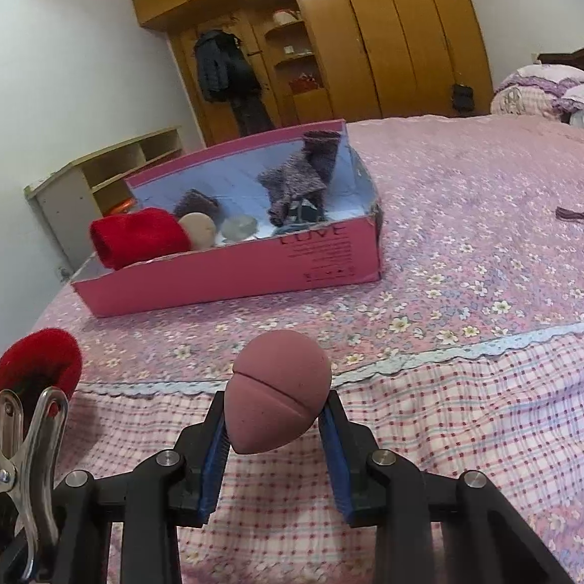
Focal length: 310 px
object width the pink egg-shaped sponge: 36 millimeters
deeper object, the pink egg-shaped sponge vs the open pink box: the open pink box
